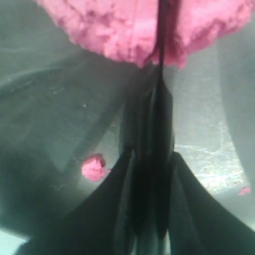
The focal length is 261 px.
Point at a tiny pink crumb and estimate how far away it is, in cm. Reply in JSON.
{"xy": [94, 167], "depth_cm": 11.6}
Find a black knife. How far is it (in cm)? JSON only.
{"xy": [161, 106], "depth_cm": 10.5}
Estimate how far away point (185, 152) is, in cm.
12.1
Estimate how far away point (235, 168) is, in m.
0.129
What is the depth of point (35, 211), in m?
0.119
